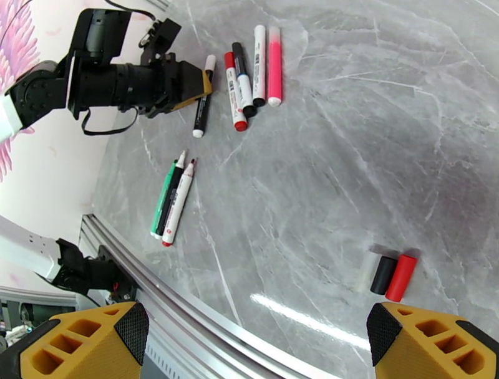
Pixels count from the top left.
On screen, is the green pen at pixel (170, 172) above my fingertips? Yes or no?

Yes

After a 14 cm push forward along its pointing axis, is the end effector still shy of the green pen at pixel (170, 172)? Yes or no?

Yes

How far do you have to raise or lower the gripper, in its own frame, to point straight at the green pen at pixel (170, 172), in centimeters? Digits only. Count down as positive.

6.8

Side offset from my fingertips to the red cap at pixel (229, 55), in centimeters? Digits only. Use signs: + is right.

-4.2

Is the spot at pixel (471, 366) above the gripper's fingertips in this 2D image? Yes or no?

No

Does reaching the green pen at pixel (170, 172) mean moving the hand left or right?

left

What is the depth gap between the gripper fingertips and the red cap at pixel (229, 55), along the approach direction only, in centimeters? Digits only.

35.3

